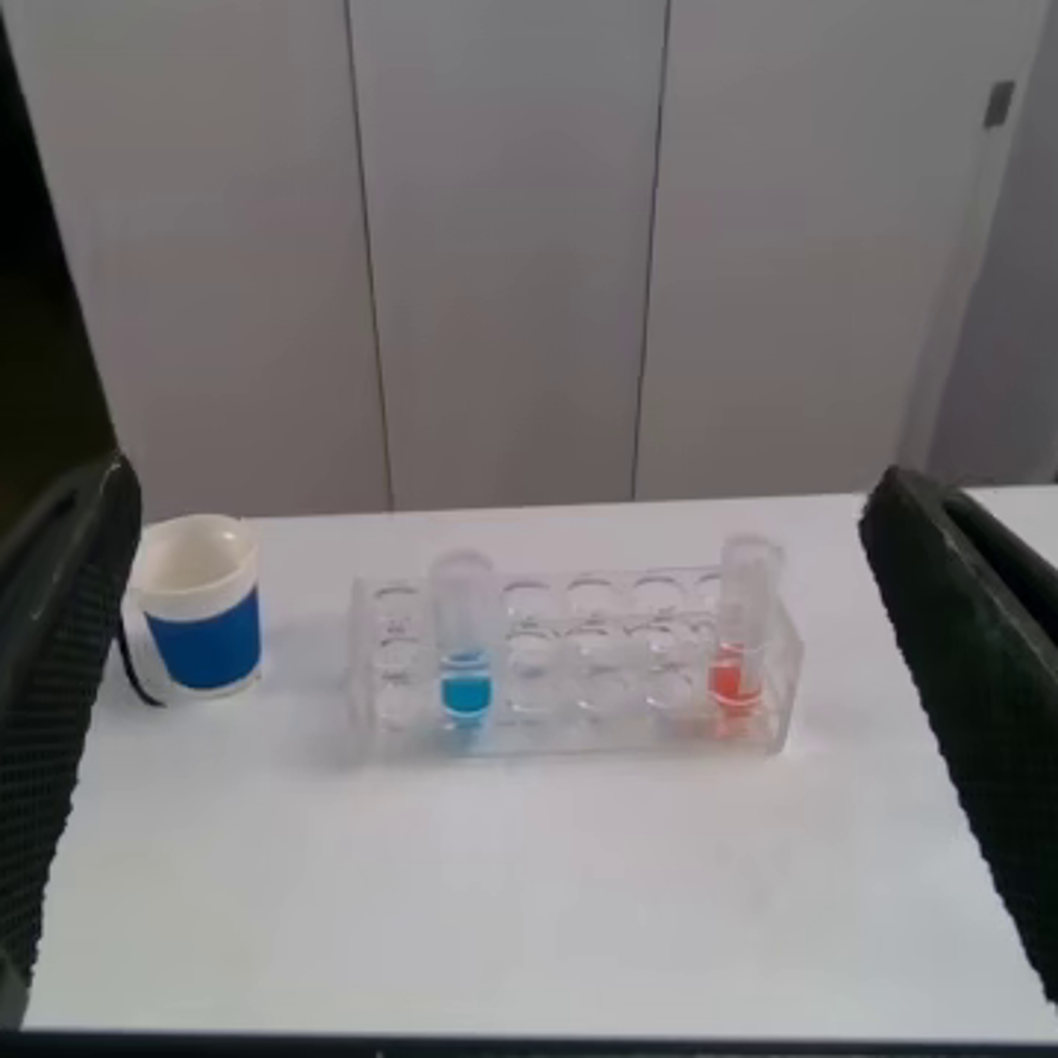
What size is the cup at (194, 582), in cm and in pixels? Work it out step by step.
Actual size ≈ 10.6 cm
Edges: (192, 515), (198, 691)
Apparent size = √((198 − 192)² + (691 − 515)²) = 176 px
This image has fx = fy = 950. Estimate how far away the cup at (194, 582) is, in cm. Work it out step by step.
Depth = focal length × actual size / apparent size = 950 × 10.6 / 176 = 57.2 cm
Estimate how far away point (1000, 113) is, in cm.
97.4
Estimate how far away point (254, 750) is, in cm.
54.3
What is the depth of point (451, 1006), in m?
0.414
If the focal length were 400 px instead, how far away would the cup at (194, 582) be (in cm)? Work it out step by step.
Depth = focal length × actual size / apparent size = 400 × 10.6 / 176 = 24.1 cm
